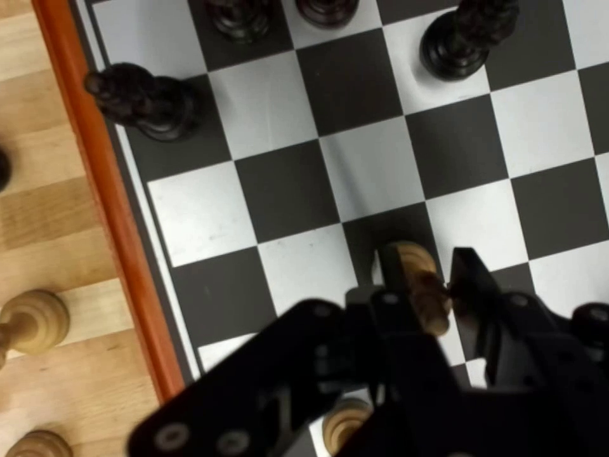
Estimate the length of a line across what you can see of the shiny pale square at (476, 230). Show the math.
True size: about 4.0 cm
Edges: (435, 242), (519, 219)
Size in the image = sqrt((519 - 435)^2 + (242 - 219)^2) = 87 px
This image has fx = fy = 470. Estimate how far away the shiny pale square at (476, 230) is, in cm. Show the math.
Distance = focal length * true size / size in the image = 470 * 4.0 / 87 = 21.6 cm
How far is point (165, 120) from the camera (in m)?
0.191
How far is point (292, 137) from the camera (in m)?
0.209
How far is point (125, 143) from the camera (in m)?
0.209
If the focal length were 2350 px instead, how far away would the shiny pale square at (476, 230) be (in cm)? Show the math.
Distance = focal length * true size / size in the image = 2350 * 4.0 / 87 = 108.0 cm
